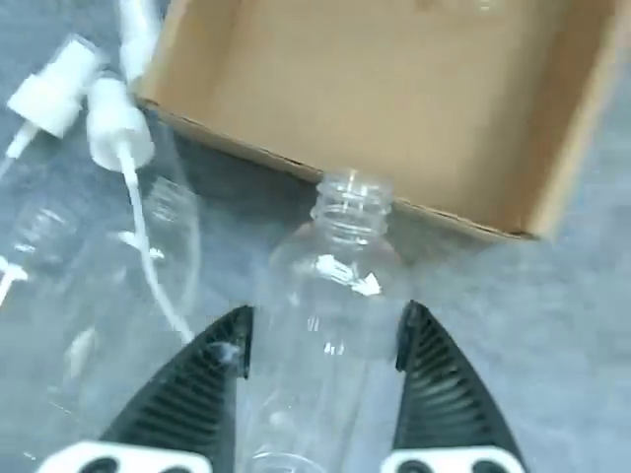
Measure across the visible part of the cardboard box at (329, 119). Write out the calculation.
Physical span ≈ 14.8 cm
Opposite edges: (168, 119), (595, 119)
Span in the image = 595 - 168 = 427 px
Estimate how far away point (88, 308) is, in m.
0.194
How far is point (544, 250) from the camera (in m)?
0.191
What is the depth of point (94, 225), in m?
0.196
